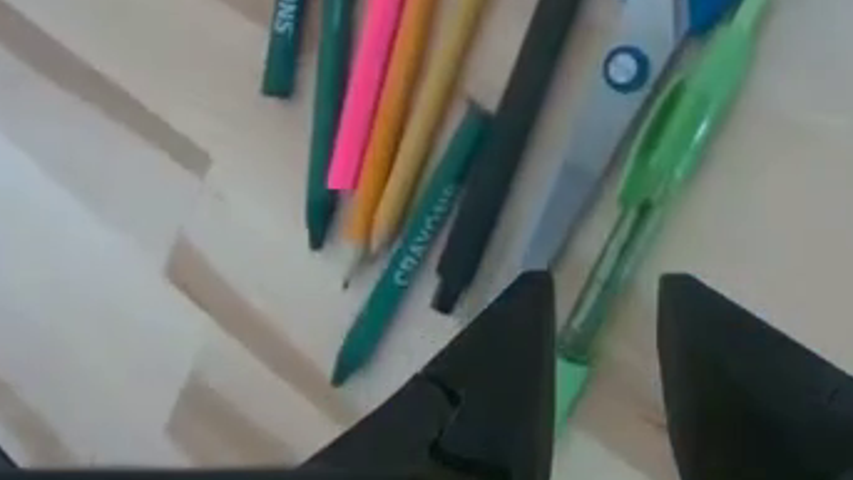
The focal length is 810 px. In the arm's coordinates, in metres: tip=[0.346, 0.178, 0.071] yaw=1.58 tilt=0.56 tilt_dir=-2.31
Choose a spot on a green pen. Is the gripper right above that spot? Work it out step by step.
Green pen: pixel (665, 160)
Where the gripper would land: (729, 249)
Gap right in the picture ≈ -0.013 m
Gap up in the picture ≈ 0.020 m
Picture right, in the arm's axes = (cos(yaw), sin(yaw)) = (cos(1.58), sin(1.58)) = (-0.009, 1.000)
Picture up, in the arm's axes = (-sin(yaw), cos(yaw)) = (-1.000, -0.009)
Move = gap right × picture right + gap up × picture up = -0.013 × (-0.009, 1.000) + 0.020 × (-1.000, -0.009) = (-0.020, -0.013) m
Target = tip + move = (0.346, 0.178) + (-0.020, -0.013) = (0.326, 0.165) m
Length of the move = √((-0.020)² + (-0.013)²) = 0.024 m
Lined up (within 0.02 m)? 0.024 ≥ 0.02, so no
